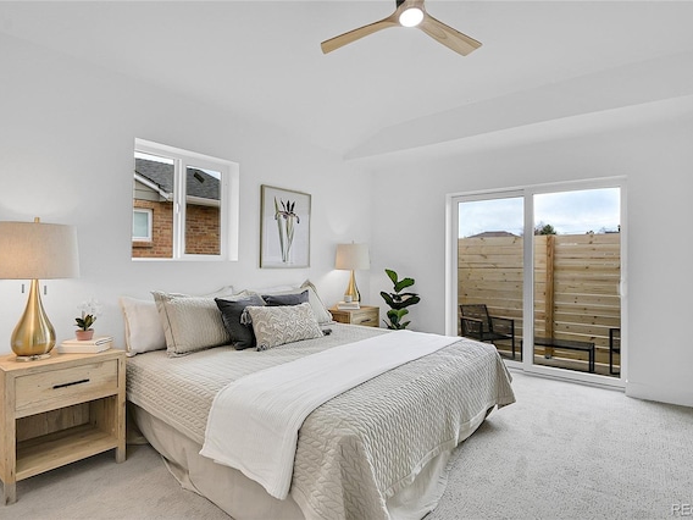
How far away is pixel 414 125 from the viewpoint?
416cm

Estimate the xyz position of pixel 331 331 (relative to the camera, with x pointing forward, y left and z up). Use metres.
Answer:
(3.30, 0.12, -0.58)

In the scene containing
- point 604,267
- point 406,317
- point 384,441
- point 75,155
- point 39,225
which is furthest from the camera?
point 406,317

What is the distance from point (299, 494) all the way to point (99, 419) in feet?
5.64

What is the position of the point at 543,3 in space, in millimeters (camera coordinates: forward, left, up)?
(2555, -1274, 1657)

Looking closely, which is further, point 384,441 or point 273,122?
point 273,122

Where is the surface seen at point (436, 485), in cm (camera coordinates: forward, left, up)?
(207, -47, -117)

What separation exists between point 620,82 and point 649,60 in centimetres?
22

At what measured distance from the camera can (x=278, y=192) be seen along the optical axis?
396 cm

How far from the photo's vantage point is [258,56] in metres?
3.02

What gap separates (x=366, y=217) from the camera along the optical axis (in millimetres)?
5150

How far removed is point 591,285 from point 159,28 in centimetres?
418

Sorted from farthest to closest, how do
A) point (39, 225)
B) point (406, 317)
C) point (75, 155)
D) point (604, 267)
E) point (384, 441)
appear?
1. point (406, 317)
2. point (604, 267)
3. point (75, 155)
4. point (39, 225)
5. point (384, 441)

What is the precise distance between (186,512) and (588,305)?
12.4 feet

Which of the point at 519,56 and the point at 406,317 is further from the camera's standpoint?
the point at 406,317

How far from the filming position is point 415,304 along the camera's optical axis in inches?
192

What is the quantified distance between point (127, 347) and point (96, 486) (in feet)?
2.66

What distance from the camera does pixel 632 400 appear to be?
11.0 feet

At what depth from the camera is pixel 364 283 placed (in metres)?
5.16

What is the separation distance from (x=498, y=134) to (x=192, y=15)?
267 centimetres

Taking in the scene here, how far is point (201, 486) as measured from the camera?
2.06 metres

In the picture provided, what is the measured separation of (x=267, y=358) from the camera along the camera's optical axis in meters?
2.47
